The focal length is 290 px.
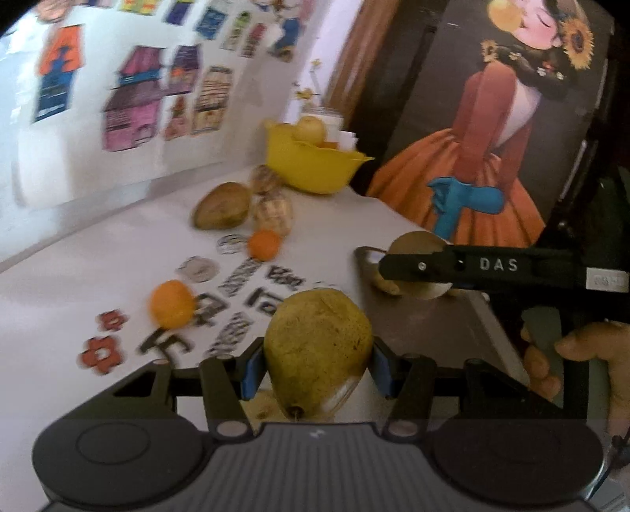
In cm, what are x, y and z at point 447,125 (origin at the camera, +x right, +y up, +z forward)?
(38.2, 43.0, 71.1)

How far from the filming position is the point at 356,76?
53.0cm

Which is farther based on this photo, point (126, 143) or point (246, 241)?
point (246, 241)

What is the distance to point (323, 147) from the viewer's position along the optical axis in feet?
1.56

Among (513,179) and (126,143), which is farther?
(513,179)

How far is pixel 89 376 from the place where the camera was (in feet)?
0.42

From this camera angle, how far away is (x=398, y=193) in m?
0.85

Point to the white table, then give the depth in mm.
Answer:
(79,284), 175 mm

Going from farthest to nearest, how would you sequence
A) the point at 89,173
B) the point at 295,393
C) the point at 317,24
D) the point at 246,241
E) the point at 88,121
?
the point at 317,24 → the point at 246,241 → the point at 89,173 → the point at 88,121 → the point at 295,393

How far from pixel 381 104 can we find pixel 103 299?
831 millimetres

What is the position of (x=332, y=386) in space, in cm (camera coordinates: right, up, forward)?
(0.6, -4.7, 11.4)

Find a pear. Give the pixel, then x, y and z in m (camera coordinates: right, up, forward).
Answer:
(318, 351), at (0.001, -0.032, 0.118)

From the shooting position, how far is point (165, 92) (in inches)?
9.49

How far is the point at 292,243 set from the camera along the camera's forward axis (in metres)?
0.36

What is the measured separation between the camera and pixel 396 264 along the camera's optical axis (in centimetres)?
18.4

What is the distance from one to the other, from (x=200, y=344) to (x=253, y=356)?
8.9 cm

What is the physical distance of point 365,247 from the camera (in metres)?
0.39

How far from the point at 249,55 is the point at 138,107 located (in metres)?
0.22

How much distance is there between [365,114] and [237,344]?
0.79 meters
